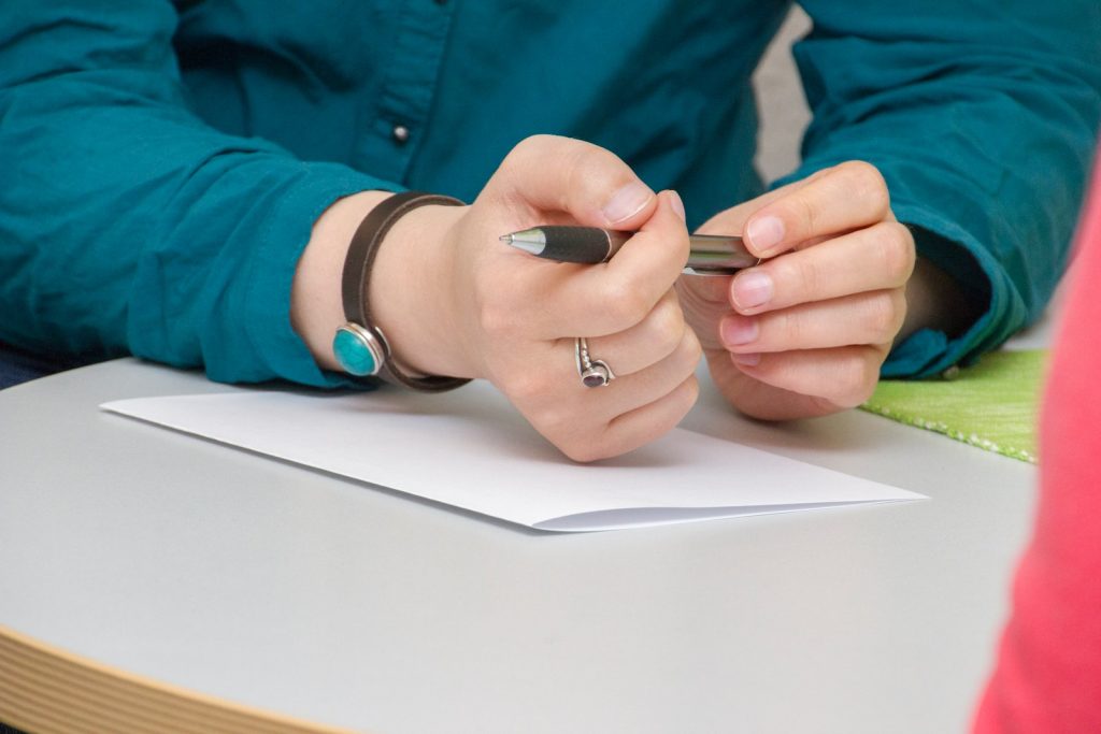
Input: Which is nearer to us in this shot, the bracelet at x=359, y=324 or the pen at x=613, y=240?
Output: The pen
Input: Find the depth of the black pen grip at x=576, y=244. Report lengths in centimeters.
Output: 52.0 centimeters
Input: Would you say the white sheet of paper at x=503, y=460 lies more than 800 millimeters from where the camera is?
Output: No
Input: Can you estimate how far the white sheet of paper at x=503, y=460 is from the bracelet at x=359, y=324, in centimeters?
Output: 9.3 centimeters
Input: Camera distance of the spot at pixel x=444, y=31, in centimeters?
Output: 80.7 centimeters
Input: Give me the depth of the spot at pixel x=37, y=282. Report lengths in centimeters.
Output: 69.6 centimeters
